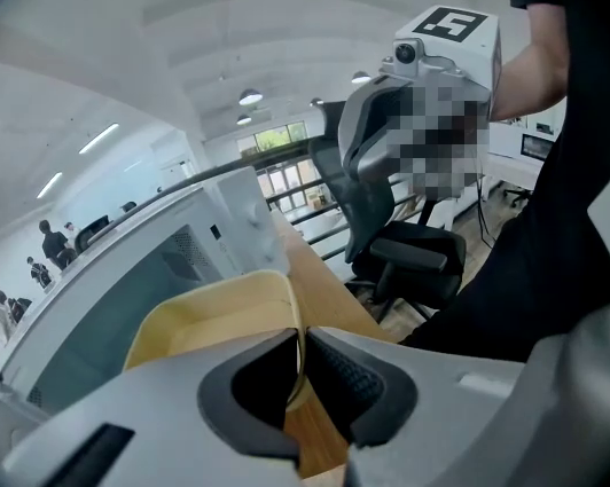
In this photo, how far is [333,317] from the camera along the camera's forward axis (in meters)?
0.295

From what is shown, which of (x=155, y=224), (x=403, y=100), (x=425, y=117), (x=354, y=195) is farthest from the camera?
(x=354, y=195)

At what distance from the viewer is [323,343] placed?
0.295 ft

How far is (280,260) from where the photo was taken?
0.364 m

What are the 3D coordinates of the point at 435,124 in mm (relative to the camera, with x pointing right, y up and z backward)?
(89, 81, -86)

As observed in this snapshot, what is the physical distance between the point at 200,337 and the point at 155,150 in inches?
214.90

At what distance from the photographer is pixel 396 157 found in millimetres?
98

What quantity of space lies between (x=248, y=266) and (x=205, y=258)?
0.080 m

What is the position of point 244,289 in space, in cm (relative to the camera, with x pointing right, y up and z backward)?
(-5.9, -4.6, -16.3)

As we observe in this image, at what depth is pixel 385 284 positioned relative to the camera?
0.617 m

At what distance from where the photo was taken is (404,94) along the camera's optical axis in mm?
107

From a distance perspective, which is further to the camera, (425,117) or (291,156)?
(291,156)

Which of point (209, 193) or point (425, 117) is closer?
point (425, 117)

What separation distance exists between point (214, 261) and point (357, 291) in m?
1.128

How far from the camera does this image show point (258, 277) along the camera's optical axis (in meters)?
0.159

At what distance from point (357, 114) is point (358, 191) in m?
0.667

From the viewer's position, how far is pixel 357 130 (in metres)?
0.113

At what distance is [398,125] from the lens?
0.099m

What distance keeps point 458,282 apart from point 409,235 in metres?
0.361

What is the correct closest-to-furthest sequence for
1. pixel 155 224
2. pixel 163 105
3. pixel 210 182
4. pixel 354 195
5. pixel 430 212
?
pixel 155 224, pixel 210 182, pixel 354 195, pixel 430 212, pixel 163 105

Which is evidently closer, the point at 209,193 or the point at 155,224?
the point at 155,224

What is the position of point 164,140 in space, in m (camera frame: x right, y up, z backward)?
(-3.604, 2.629, -3.269)

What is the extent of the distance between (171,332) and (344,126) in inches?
10.64
